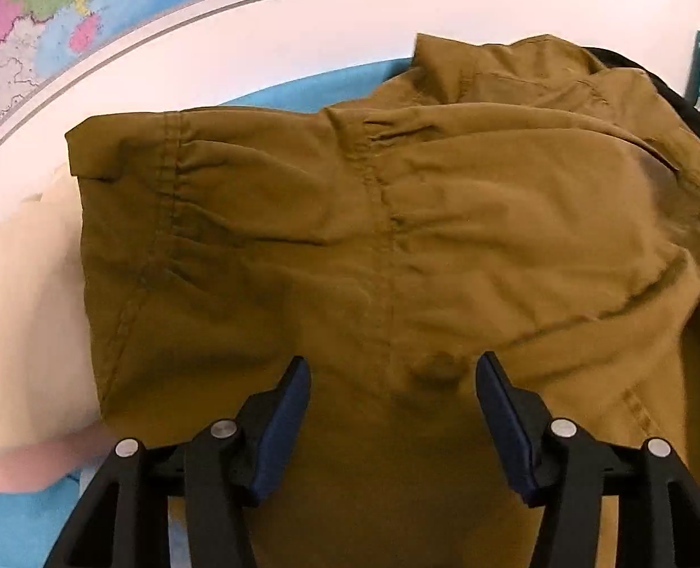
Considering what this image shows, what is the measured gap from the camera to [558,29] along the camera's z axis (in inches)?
12.12

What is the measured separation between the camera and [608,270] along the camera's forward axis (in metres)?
0.133

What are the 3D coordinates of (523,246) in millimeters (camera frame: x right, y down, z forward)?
(80, -17, 145)

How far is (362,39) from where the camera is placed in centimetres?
29.9

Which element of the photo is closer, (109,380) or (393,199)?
(109,380)

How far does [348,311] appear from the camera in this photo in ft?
0.462

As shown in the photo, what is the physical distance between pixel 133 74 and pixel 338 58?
0.719 feet

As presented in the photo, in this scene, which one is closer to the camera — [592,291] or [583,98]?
[592,291]

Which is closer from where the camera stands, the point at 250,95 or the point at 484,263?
the point at 484,263

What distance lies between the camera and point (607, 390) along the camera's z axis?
110mm

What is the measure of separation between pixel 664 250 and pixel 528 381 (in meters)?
0.119

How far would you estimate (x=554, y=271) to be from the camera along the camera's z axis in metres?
0.138

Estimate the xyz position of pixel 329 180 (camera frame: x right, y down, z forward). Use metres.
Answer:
(-0.010, -0.050, 0.162)

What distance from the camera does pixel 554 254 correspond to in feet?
0.462

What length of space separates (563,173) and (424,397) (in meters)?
0.138

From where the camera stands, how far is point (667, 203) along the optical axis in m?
0.150

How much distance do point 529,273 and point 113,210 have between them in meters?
0.193

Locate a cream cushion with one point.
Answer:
[12,309]

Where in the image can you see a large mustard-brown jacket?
(390,224)
